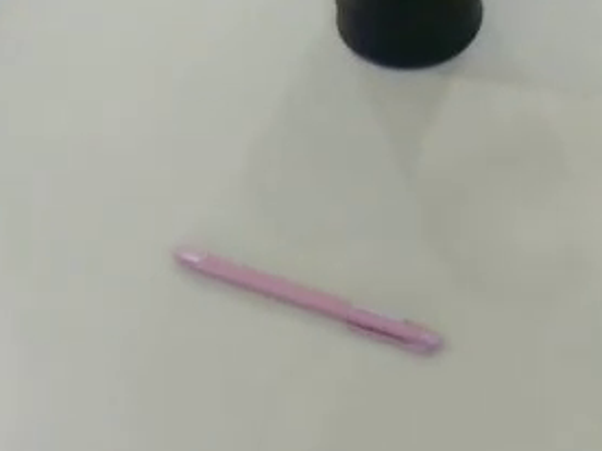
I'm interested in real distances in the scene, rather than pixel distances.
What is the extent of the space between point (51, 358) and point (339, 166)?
18.2 centimetres

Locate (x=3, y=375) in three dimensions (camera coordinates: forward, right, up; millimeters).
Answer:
(407, -164, -75)

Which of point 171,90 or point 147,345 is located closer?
point 147,345

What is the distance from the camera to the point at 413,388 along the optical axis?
36.2 centimetres

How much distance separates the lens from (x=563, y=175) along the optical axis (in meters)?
0.39

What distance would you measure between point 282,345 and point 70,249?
5.29 inches

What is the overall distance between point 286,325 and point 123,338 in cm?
8.7

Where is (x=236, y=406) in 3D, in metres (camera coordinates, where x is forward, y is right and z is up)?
(0.375, -0.032, -0.086)

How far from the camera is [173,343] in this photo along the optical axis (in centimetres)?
39.4

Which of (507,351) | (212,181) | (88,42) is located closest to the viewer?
(507,351)

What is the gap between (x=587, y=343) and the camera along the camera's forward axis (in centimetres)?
35.4

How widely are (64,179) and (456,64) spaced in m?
0.23

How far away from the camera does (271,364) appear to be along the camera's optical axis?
14.95 inches

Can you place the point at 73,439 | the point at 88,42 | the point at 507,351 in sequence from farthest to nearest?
the point at 88,42 > the point at 73,439 > the point at 507,351

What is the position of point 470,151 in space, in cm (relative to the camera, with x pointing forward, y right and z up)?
(40.3, 8.6, 3.9)

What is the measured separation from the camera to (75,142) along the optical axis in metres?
0.45

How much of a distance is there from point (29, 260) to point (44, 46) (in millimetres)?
145

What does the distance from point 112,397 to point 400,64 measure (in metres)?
0.23

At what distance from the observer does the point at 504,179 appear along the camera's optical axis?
0.39 m

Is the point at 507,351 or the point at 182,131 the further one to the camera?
the point at 182,131

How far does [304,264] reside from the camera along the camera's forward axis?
1.300ft

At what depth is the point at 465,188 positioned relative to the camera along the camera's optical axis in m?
0.40

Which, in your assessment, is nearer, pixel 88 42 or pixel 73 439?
pixel 73 439
